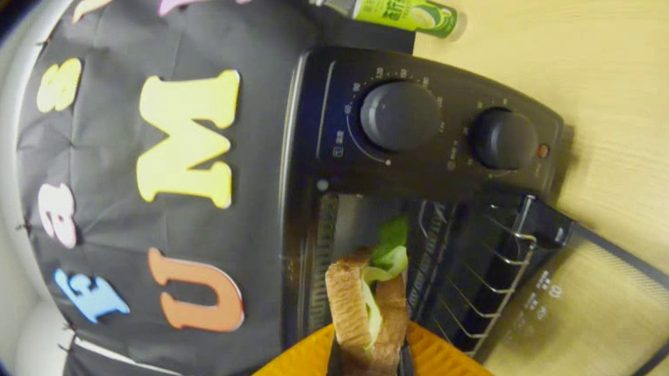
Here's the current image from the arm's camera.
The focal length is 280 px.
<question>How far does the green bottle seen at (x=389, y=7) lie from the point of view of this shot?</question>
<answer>286 mm</answer>
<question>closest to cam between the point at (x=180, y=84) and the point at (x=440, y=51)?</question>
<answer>the point at (x=440, y=51)</answer>
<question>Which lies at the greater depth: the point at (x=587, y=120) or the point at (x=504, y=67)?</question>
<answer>the point at (x=504, y=67)</answer>
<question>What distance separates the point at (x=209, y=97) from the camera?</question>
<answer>615 mm</answer>
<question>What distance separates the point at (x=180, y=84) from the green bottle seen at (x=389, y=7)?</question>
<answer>567 mm</answer>
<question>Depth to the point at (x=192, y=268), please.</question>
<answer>678 mm</answer>
